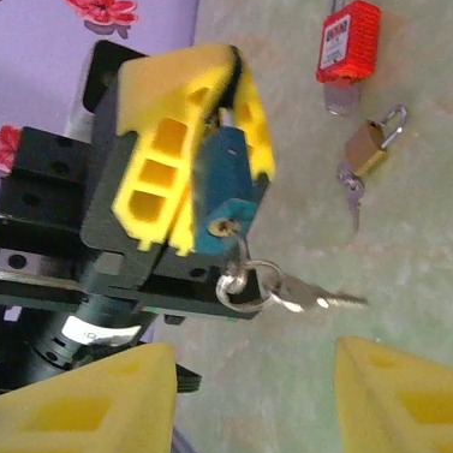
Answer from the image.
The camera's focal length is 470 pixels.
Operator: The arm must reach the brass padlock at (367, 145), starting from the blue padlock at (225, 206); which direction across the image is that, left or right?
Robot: Right
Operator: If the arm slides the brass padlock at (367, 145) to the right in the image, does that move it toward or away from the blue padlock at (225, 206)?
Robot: Away from
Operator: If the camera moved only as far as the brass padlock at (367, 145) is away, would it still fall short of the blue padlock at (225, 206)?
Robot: No
